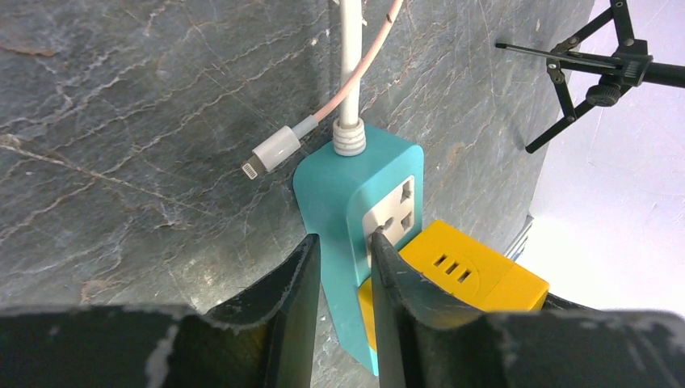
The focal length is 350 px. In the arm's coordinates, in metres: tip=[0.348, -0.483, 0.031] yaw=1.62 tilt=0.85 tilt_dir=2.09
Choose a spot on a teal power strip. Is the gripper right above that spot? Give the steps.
Teal power strip: at (343, 183)
Going straight down, the gripper lands at: (311, 219)
Error right in the picture ≈ -0.006 m (measured in the arm's xy plane; from this camera angle, the point appears right of the landing spot)
Error up in the picture ≈ 0.031 m
Picture right, in the arm's axes = (cos(yaw), sin(yaw)) = (cos(1.62), sin(1.62)) = (-0.049, 0.999)
Picture up, in the arm's axes = (-sin(yaw), cos(yaw)) = (-0.999, -0.049)
Move = error right · picture right + error up · picture up = -0.006 · (-0.049, 0.999) + 0.031 · (-0.999, -0.049) = (-0.031, -0.008) m
New position = tip + move = (0.348, -0.483) + (-0.031, -0.008) = (0.317, -0.491) m
Length of the move = √((-0.031)² + (-0.008)²) = 0.032 m
Lined up (within 0.02 m)? 0.032 ≥ 0.02, so no
